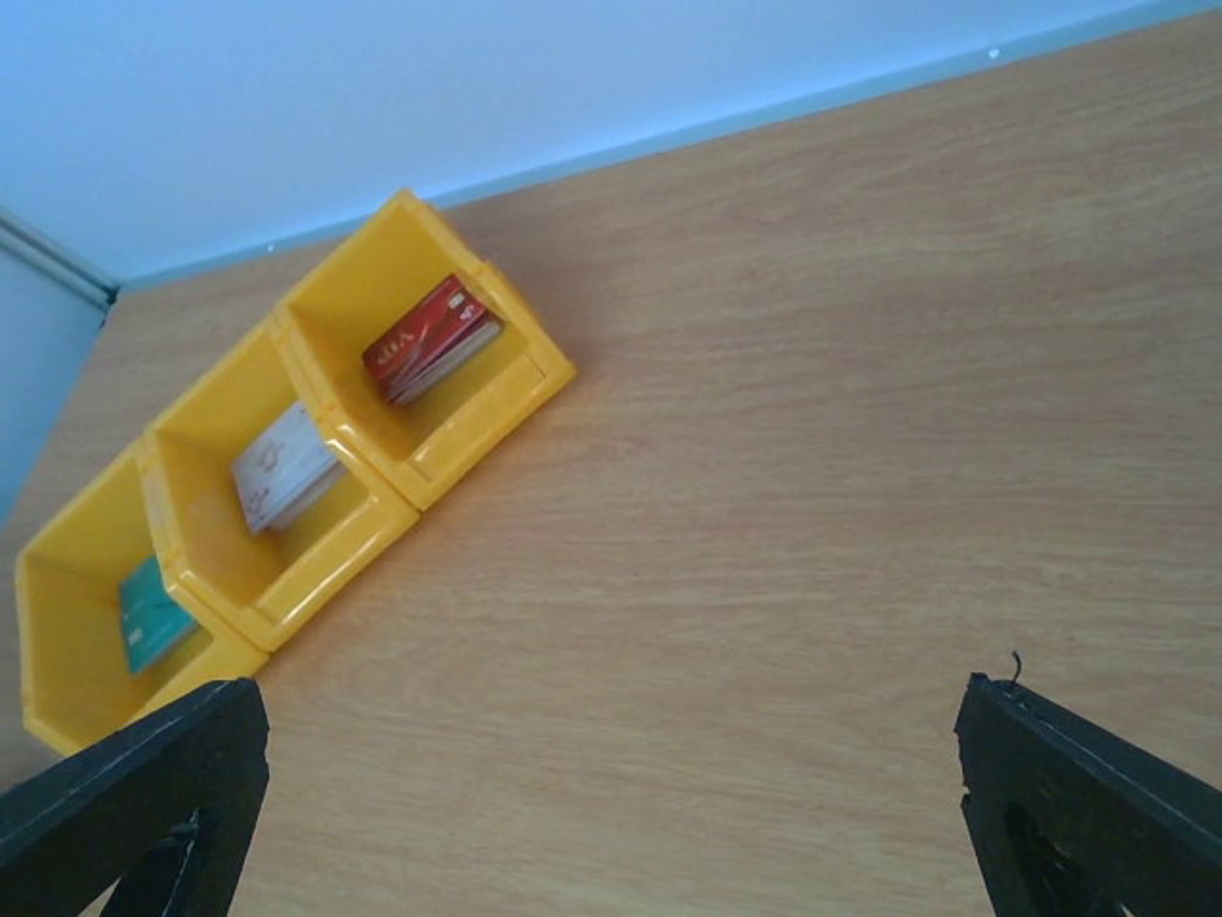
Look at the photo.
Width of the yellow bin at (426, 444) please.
To fit around the yellow bin at (426, 444), the fingers should spread 125 mm.
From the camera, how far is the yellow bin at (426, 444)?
The depth of the yellow bin at (426, 444) is 417 mm.
